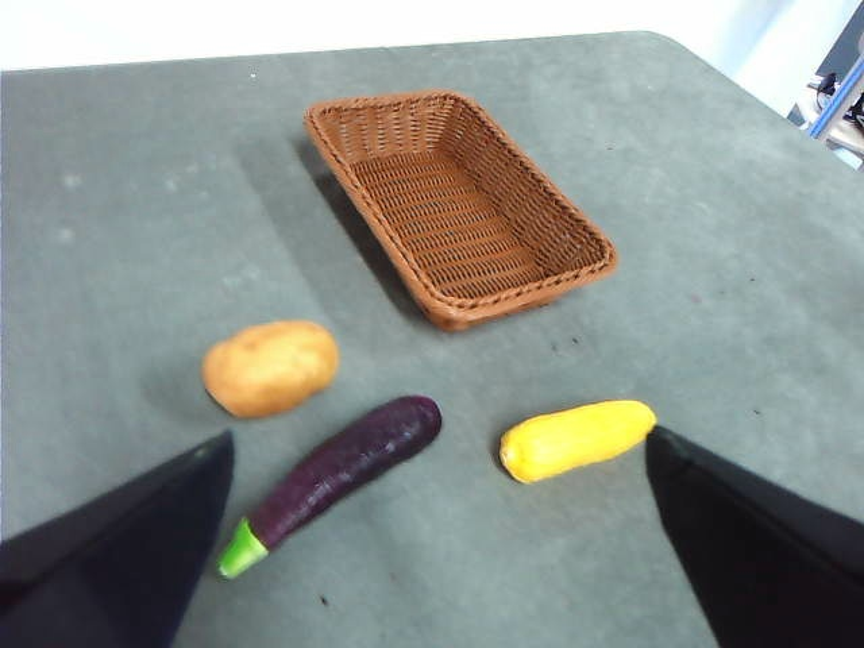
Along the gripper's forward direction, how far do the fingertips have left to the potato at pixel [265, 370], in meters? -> 0.248m
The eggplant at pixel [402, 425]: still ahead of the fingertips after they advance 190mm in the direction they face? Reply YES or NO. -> YES
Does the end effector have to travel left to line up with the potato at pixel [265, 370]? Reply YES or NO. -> YES
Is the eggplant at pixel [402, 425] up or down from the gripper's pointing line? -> down
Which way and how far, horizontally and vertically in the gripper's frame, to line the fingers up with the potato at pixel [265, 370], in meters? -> left 0.115m, then down 0.095m
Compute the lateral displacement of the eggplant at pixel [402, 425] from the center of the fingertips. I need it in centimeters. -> left 2.6cm
